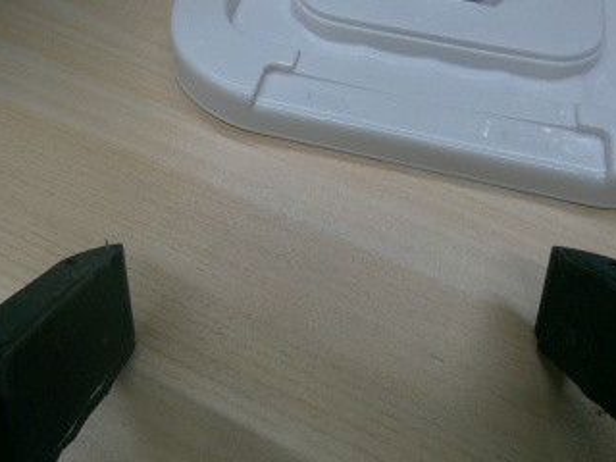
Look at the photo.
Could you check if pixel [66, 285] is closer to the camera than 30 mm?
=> no
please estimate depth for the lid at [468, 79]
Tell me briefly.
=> Looks like 126 mm.
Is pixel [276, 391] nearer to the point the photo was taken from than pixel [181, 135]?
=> yes
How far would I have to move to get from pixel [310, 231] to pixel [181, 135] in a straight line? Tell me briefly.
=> Estimated: 49 mm.
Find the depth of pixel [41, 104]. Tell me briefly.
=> 125 mm or so.
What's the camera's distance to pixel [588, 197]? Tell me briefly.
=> It's roughly 112 mm from the lens.
